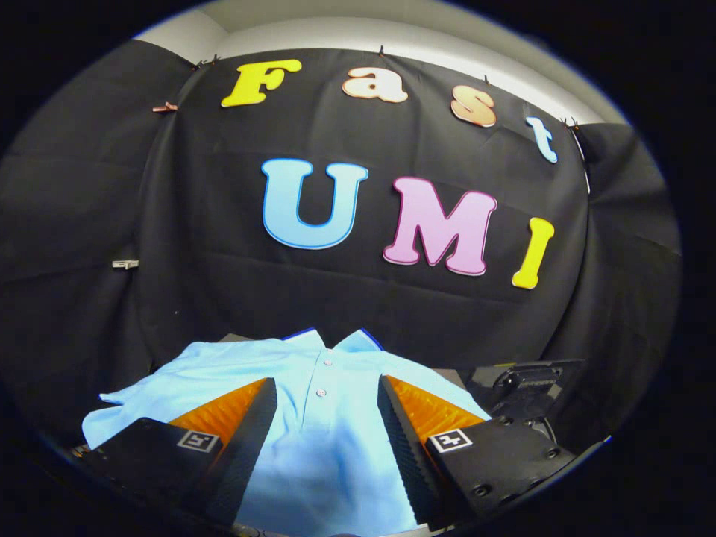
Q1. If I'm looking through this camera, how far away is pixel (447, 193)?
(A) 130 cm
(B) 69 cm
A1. B

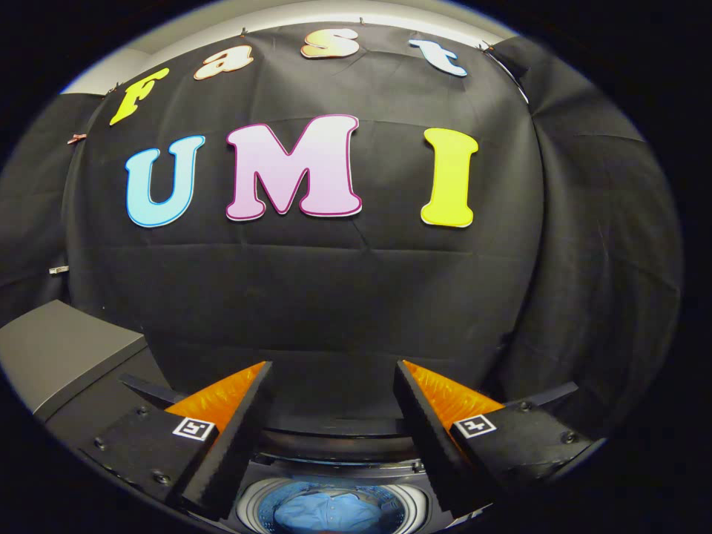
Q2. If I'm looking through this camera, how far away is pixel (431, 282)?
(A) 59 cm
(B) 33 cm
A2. A

